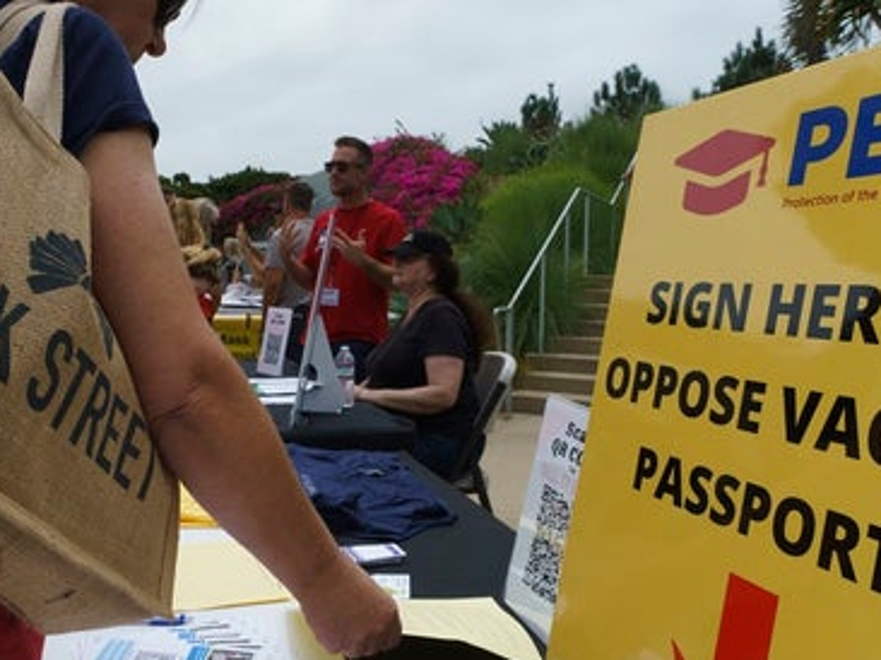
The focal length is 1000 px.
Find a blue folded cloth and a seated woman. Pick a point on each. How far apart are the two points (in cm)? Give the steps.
Blue folded cloth: pixel (369, 495), depth ≈ 186.2 cm
Seated woman: pixel (432, 352), depth ≈ 299.7 cm
Difference across the image ≈ 36.2 cm
Depth difference = 299.7 - 186.2 = 113.5 cm
Distance = sqrt(difference across the image^2 + depth difference^2) = sqrt(36.2^2 + 113.5^2) = 119.1 cm
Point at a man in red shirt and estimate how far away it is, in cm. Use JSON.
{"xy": [352, 254], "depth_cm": 359.9}
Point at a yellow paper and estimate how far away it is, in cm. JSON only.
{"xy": [470, 627], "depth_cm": 130.8}
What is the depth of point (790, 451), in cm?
93.7
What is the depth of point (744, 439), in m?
0.97
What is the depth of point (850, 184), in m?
0.91
